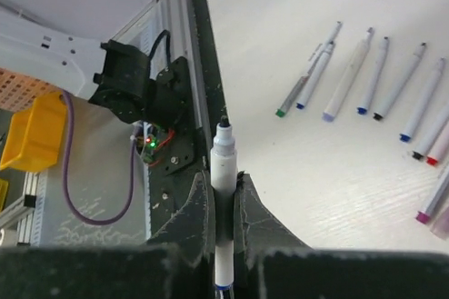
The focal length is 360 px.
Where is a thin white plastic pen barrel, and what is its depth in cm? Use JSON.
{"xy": [357, 57], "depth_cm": 37.5}
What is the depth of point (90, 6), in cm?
73.2
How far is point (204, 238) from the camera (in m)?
0.082
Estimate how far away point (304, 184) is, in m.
0.378
